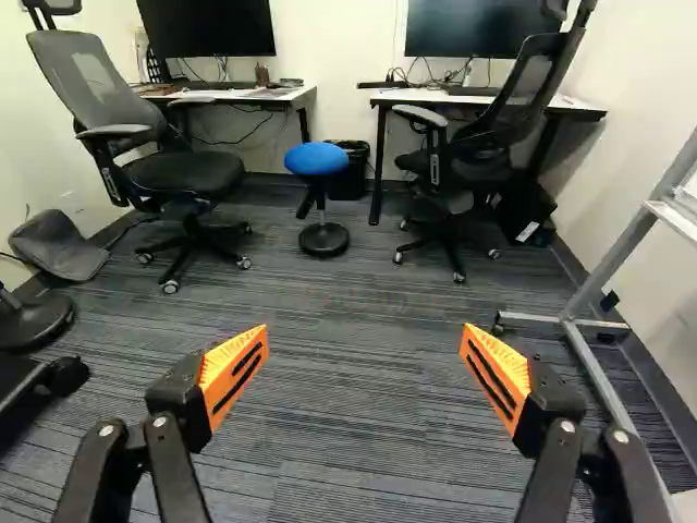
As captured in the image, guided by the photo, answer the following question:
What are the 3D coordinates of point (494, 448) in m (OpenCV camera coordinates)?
(0.454, 0.582, 0.851)

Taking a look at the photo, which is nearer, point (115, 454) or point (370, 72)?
point (115, 454)

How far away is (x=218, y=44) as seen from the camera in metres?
1.618

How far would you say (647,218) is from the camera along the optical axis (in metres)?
0.765

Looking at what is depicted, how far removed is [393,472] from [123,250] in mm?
1971

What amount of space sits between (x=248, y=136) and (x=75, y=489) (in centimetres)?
257.3

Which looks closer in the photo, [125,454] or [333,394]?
[125,454]

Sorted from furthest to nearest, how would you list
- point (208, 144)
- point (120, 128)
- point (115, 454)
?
point (208, 144) → point (120, 128) → point (115, 454)

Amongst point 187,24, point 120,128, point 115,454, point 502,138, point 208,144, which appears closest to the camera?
point 115,454

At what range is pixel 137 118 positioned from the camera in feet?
3.856

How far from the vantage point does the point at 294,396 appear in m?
0.976

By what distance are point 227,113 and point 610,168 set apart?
2571mm

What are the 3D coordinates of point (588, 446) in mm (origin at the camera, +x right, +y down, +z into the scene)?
(90, 68, 99)

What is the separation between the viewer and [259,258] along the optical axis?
1.591 metres

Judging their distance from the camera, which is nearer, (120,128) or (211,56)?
(120,128)

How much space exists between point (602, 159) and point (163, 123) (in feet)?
7.477

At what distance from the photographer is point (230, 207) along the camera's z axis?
208.7cm

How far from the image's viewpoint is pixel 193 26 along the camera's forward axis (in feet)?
5.123

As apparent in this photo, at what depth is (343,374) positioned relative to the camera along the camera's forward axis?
1.043 m

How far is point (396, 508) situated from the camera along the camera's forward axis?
0.737m

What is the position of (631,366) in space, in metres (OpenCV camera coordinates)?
(1.147, 0.394, 1.059)

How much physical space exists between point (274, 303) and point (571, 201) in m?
1.815

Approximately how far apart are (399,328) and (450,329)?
23.9cm
